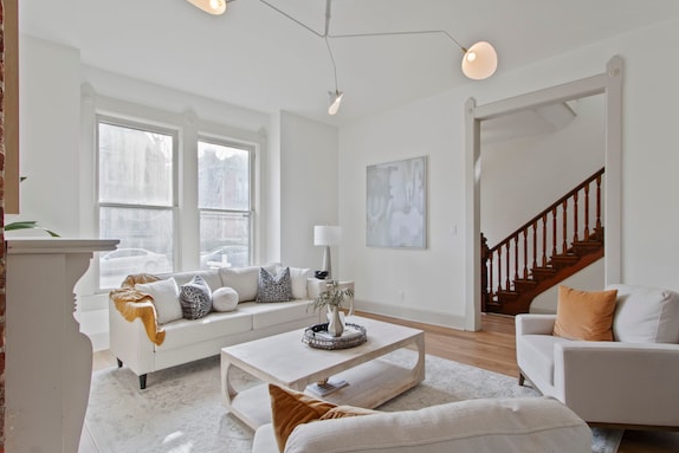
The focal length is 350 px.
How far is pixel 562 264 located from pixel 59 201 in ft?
19.5

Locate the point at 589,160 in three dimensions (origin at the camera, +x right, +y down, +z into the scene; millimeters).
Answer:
(3957, -1045, 5399)

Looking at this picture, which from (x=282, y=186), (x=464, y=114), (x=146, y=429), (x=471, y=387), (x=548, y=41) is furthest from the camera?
(x=282, y=186)

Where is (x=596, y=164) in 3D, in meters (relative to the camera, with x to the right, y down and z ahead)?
(4.02, -0.96, 5.32)

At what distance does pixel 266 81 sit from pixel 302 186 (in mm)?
1641

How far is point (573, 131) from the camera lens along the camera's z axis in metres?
5.60

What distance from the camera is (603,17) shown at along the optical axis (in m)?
2.87

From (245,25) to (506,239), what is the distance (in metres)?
4.53

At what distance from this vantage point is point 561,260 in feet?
15.6

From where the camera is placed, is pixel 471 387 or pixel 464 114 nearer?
pixel 471 387

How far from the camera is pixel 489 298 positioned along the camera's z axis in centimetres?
522

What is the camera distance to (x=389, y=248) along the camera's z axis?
5.07 meters

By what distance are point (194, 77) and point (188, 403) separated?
334cm

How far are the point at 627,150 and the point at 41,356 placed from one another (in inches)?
164

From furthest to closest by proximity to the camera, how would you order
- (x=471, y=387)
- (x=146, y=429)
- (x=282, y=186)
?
(x=282, y=186)
(x=471, y=387)
(x=146, y=429)

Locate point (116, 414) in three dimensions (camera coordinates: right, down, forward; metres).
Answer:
(-1.48, 1.25, 2.38)

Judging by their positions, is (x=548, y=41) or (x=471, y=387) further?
(x=548, y=41)

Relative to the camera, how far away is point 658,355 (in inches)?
69.9

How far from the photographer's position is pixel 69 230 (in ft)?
11.4

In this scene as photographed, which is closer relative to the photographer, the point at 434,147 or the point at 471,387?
the point at 471,387

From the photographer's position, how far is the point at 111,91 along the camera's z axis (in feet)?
12.9

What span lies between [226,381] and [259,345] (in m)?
0.30

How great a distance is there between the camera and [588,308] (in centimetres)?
230
